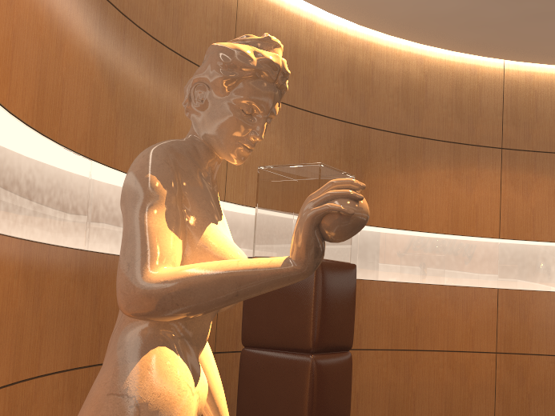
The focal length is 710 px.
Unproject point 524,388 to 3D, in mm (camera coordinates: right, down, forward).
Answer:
(1976, 1446, 5589)

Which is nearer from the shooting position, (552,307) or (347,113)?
(347,113)

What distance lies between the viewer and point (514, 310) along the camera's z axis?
5.66 meters

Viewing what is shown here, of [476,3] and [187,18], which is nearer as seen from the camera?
[187,18]

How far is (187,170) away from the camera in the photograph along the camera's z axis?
1.38m

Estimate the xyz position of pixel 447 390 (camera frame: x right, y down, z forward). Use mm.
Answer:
(1324, 1427, 5460)

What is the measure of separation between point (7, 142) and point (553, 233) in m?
4.64

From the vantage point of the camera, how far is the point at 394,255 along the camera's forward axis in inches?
213

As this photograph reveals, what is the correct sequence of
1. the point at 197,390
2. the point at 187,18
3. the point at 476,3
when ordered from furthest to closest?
the point at 476,3
the point at 187,18
the point at 197,390

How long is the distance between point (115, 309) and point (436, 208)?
9.85 feet

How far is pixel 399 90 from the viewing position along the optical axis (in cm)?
554

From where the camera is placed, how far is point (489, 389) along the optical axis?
5.55 m

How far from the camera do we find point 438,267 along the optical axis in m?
5.55

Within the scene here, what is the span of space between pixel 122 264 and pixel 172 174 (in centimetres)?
19

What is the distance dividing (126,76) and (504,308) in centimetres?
364

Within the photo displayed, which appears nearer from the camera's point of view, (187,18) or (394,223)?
(187,18)

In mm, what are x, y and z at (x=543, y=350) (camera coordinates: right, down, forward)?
(2147, 1147, 5638)

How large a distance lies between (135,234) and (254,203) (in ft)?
11.0

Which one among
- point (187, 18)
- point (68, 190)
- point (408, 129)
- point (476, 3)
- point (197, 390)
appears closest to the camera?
point (197, 390)

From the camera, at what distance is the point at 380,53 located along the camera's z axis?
5.48m

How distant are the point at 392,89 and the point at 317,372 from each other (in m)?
2.70

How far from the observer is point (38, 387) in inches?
109

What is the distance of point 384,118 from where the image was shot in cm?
545
